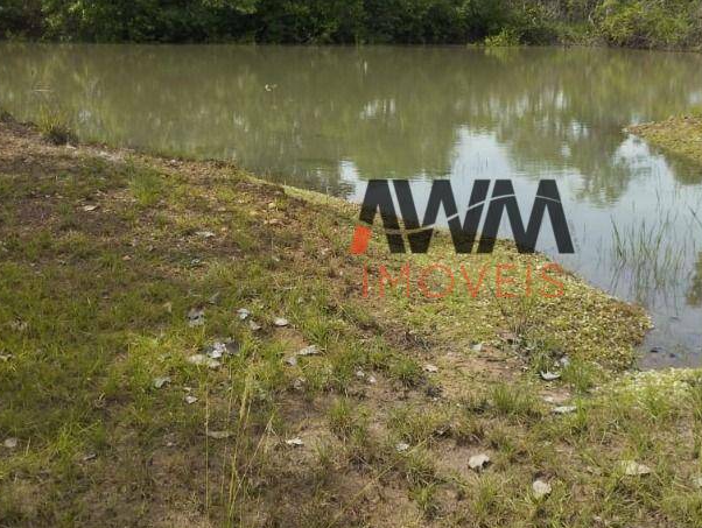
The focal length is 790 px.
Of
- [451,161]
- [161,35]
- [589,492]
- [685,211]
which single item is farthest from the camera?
[161,35]

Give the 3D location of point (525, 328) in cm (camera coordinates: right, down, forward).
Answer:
(111, 41, 497)

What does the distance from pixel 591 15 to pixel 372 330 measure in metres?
38.5

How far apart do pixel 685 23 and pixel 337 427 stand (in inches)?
1339

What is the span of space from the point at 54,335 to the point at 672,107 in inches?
575

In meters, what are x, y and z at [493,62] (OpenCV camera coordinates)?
(5.11, -7.21, 27.39)

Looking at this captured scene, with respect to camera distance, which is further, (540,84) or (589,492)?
(540,84)

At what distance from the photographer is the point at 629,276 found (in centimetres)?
624

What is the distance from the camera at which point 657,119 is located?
1439cm

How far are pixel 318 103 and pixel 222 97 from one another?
7.01ft

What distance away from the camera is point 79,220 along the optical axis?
615cm

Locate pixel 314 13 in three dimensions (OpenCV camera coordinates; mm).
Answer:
(-1578, -10914, 33880)

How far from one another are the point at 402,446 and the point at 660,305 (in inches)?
116

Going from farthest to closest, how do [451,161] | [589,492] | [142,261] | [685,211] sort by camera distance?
[451,161]
[685,211]
[142,261]
[589,492]

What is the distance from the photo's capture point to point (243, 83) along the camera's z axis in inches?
755

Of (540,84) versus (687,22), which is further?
(687,22)

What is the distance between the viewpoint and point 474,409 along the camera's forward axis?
3.94 m

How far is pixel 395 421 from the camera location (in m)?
3.81

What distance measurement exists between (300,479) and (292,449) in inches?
9.1

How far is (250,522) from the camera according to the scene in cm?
314

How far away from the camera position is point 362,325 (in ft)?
15.9

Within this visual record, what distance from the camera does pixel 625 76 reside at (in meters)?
22.8

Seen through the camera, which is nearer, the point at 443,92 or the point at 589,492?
the point at 589,492
